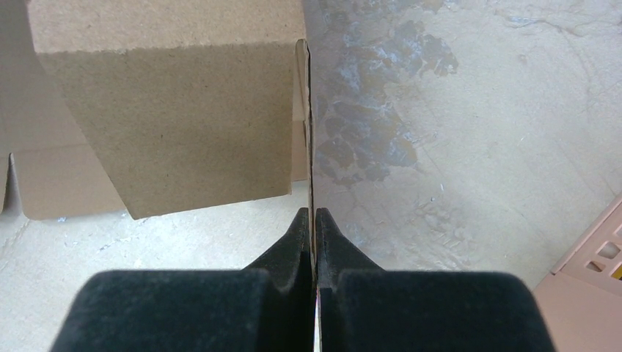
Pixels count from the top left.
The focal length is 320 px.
How far away from the viewer does the spot at pixel x=326, y=259 sit?
3.4 inches

Which of these is closer to the viewer: the spot at pixel x=427, y=180 or the spot at pixel x=86, y=113?
The spot at pixel x=86, y=113

Tell me the distance between the spot at pixel x=7, y=136 and the spot at pixel x=427, y=180.
13.4 inches

How far does the camera sit from the spot at pixel x=540, y=86?
10.4 inches

Checking: how far is the spot at pixel x=326, y=259 from the spot at pixel x=540, y=86?
10.9 inches

In this picture, how far from the camera is the spot at pixel x=7, y=136?
9.9 inches

Is the spot at pixel x=381, y=130 in excess of 20 inches from the lens? (Y/N)
N

